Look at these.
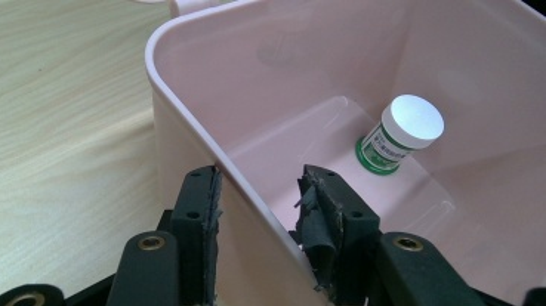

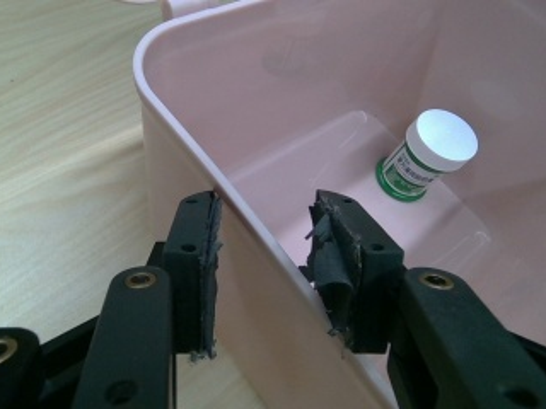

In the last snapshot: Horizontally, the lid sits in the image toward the right.
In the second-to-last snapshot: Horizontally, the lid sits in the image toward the right.
